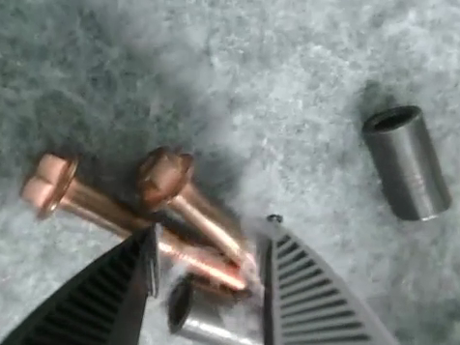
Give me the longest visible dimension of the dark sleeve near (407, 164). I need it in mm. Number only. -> 37
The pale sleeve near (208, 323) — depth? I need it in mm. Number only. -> 133
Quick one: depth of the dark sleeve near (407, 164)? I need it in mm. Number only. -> 132
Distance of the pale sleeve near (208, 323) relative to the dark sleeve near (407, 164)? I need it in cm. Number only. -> 8
